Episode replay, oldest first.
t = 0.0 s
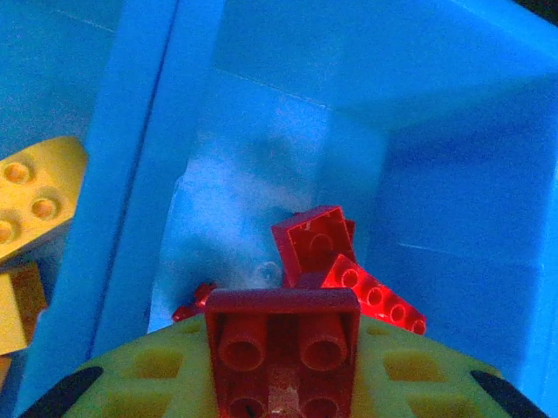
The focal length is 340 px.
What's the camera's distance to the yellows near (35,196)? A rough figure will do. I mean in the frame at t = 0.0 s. around 5 in
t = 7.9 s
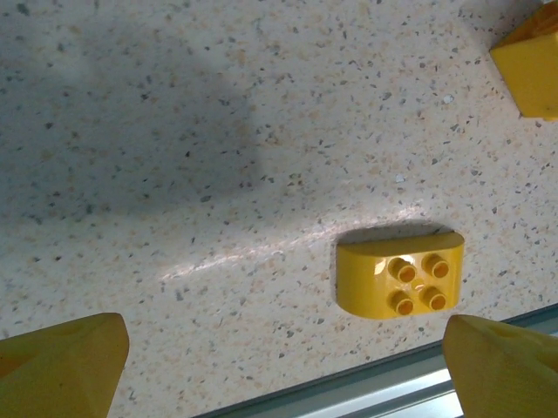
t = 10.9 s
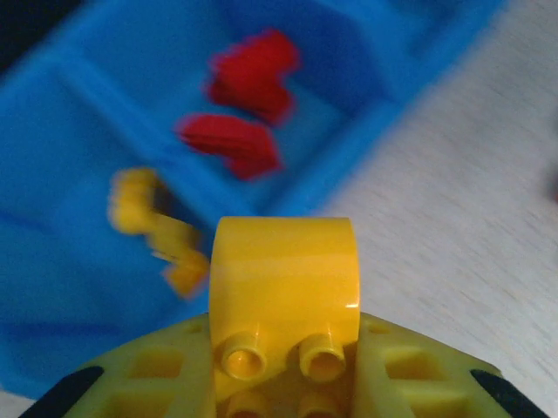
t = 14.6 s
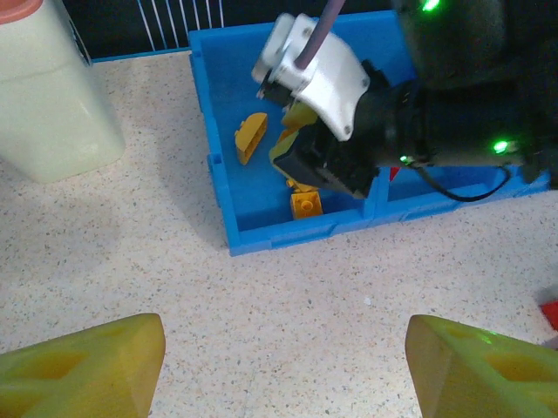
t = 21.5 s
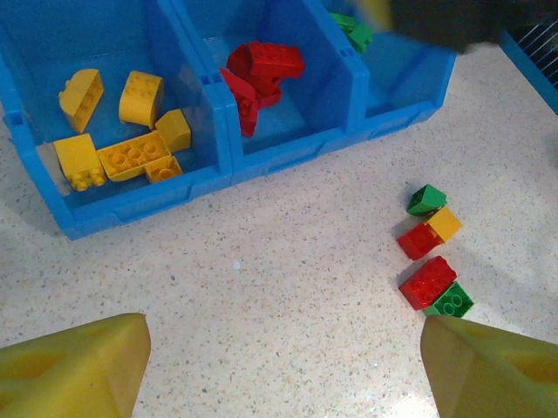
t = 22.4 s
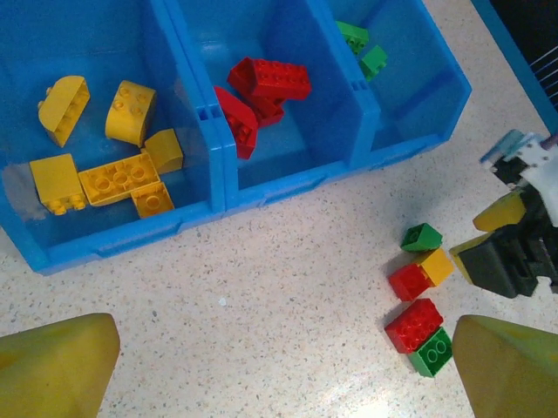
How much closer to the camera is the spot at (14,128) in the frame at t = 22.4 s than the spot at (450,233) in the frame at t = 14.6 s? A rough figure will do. 5 in
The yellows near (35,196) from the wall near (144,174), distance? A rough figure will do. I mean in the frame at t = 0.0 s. around 3 in
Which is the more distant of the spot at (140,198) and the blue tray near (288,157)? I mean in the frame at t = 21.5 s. the blue tray near (288,157)
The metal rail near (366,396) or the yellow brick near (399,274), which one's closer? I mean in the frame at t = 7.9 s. the yellow brick
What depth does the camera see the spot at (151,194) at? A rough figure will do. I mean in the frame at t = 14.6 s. around 16 in
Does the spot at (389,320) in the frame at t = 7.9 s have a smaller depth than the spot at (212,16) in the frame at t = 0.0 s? nope
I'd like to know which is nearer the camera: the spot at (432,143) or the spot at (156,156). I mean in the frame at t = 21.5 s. the spot at (156,156)
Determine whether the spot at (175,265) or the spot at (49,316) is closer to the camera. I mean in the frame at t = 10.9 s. the spot at (49,316)
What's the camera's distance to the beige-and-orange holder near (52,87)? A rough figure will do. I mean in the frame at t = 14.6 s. around 12 in
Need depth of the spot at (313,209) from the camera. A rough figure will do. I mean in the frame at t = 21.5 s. around 16 in
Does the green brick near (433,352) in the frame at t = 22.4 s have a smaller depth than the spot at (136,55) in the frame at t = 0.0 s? nope
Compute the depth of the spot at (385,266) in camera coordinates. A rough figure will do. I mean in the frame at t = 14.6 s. around 15 in
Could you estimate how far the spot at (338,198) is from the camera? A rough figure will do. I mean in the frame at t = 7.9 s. around 6 in
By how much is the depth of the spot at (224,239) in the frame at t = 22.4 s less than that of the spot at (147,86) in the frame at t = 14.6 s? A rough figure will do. 5 in
